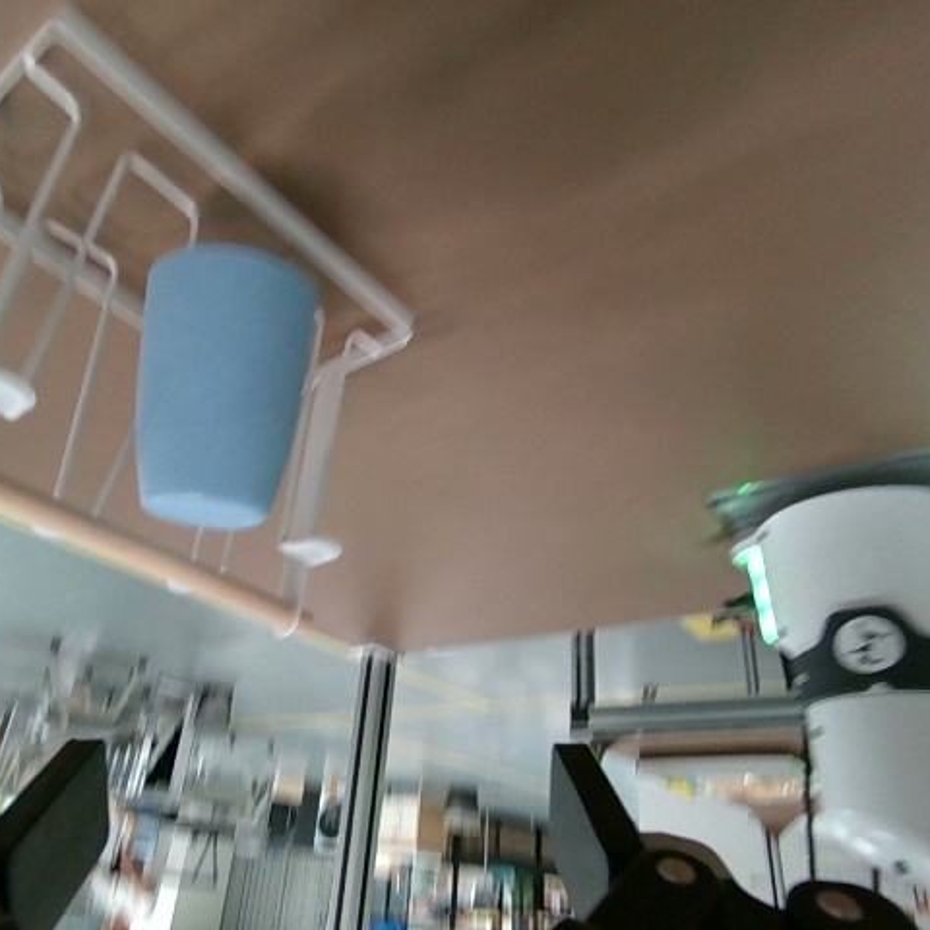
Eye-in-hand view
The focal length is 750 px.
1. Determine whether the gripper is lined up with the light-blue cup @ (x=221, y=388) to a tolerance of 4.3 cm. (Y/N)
N
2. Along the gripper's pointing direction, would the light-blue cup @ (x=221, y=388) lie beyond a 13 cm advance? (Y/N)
Y
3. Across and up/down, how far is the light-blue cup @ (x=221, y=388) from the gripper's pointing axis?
5.7 cm to the left, then 8.4 cm up
